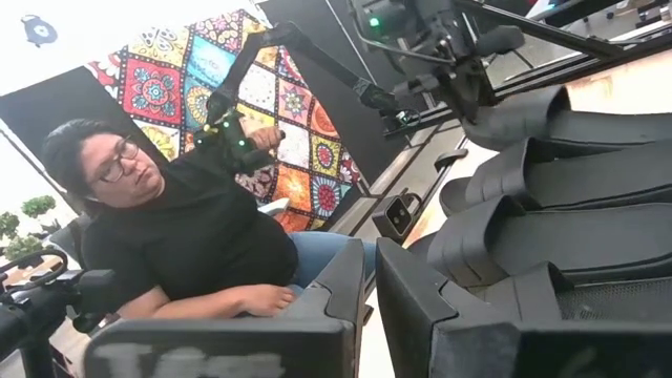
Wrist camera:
Are the gripper fingertips closer than 20cm to the black slide at column 622, row 177?
No

